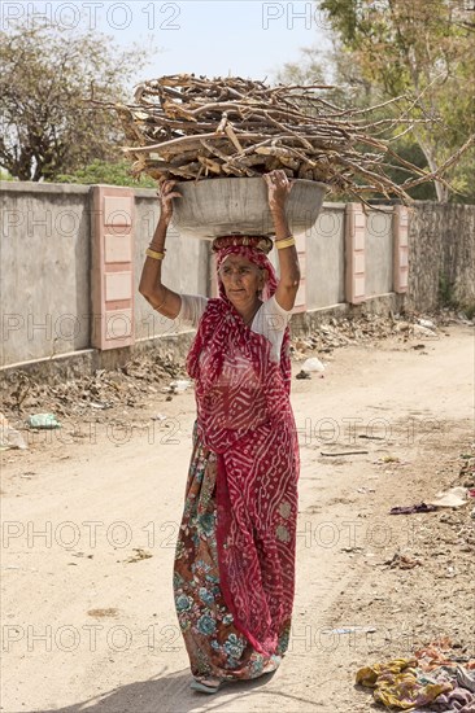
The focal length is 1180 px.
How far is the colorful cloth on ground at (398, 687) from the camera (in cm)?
424.2
